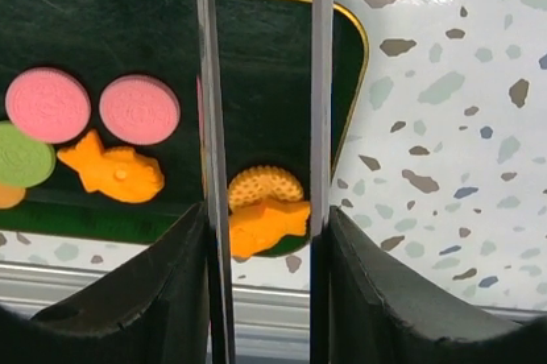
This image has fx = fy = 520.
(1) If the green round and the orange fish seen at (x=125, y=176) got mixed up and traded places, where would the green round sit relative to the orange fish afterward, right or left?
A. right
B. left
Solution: A.
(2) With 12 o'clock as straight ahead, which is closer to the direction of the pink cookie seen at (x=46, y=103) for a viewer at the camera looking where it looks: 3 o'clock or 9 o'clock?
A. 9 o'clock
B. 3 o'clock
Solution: A.
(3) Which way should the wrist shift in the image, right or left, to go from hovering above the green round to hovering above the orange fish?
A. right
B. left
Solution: A.
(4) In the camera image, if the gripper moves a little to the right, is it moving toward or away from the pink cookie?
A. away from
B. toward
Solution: A.
